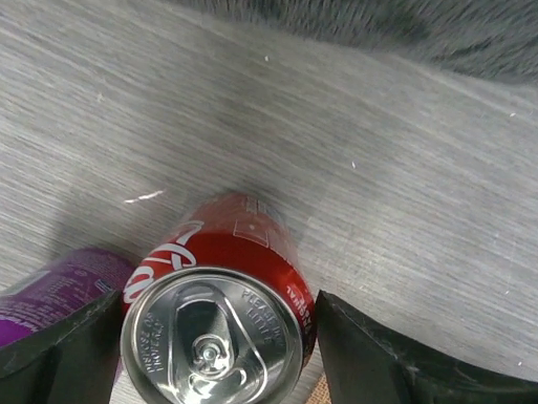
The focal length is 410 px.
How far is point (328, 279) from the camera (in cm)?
23.1
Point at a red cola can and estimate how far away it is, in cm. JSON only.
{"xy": [217, 334], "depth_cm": 11.6}
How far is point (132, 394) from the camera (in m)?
0.260
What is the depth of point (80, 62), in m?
0.209
